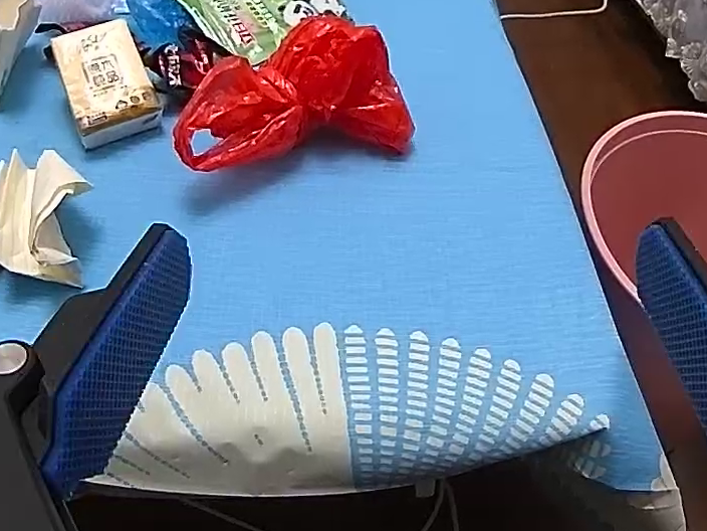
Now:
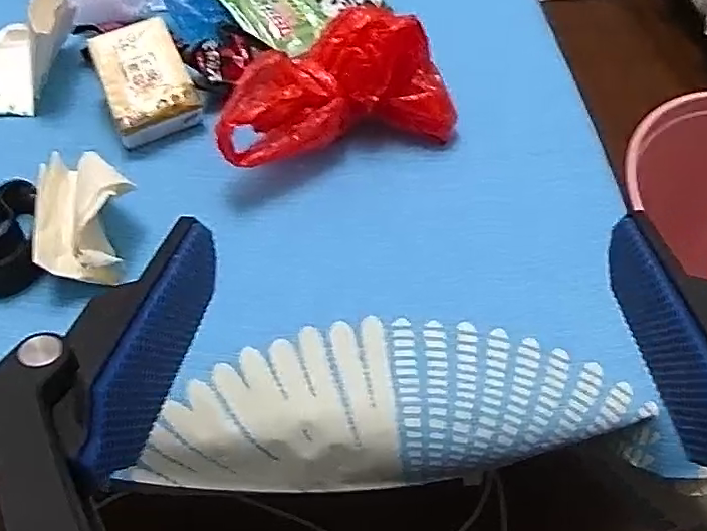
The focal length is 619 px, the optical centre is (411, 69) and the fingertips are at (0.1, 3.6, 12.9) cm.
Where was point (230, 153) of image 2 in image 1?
[188, 156]
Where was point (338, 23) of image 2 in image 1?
[299, 32]
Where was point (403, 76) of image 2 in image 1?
[361, 87]
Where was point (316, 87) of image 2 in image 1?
[275, 95]
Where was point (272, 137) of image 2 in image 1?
[230, 142]
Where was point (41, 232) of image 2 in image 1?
out of view
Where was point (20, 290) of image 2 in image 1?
out of view
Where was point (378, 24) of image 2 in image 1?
[338, 34]
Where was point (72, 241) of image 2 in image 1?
[29, 239]
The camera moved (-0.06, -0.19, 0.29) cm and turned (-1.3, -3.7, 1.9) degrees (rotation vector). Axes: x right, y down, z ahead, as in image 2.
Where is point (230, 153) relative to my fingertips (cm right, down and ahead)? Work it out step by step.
Match in image 1: (188, 156)
Lens distortion: small
With the camera's turn undone = (188, 156) rotated by (1.3, 3.7, -1.9) degrees = (235, 147)
Shift in y = 147 - 153 = -6 px, too small to triangulate
Depth: about 30.3 cm
Right of the camera: about -9.2 cm
Down from the camera: about 4.3 cm
From the fingertips = (right, down, depth) - fingertips = (-9.2, 4.3, 30.3) - (0.1, 3.6, 12.9) = (-9.3, 0.7, 17.4) cm
Is that point where the fingertips would close? no
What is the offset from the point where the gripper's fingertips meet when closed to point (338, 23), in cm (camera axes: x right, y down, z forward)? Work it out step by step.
Match in image 1: (299, 32)
Lens distortion: small
With the camera's turn undone = (299, 32) rotated by (1.3, 3.7, -1.9) degrees = (338, 21)
Shift in y = 21 - 23 = -2 px, too small to triangulate
Depth: about 36.2 cm
Right of the camera = (x - centre x) * depth / focal length = (338 - 411) * 36.2 / 619 = -4.3 cm
Down from the camera = (y - centre y) * depth / focal length = (23 - 69) * 36.2 / 619 = -2.7 cm
From the fingertips = (right, down, depth) - fingertips = (-4.3, -2.7, 36.2) - (0.1, 3.6, 12.9) = (-4.4, -6.3, 23.3) cm
Is that point where the fingertips would close? no
